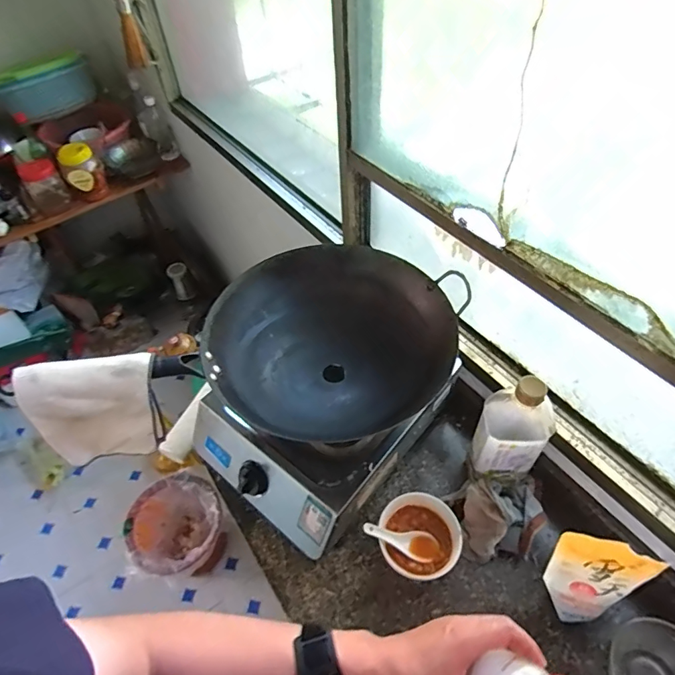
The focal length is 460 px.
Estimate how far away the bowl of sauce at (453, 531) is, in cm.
67.3
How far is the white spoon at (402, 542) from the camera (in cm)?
66.1
